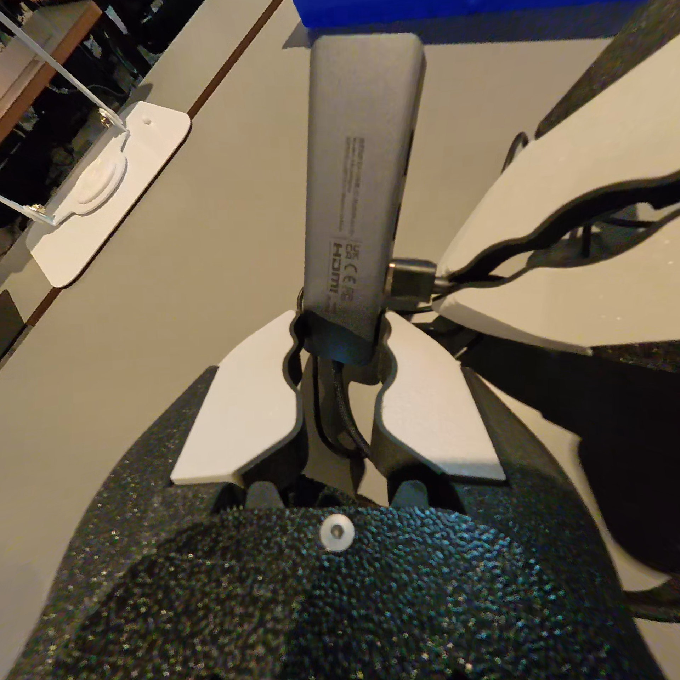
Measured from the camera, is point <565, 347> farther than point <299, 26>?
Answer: no
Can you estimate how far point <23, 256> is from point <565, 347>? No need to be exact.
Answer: roughly 53cm
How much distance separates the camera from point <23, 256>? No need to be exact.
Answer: roughly 35cm
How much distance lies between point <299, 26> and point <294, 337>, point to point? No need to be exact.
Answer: roughly 35cm
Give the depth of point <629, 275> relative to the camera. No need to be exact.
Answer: roughly 7cm
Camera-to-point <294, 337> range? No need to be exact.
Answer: roughly 11cm
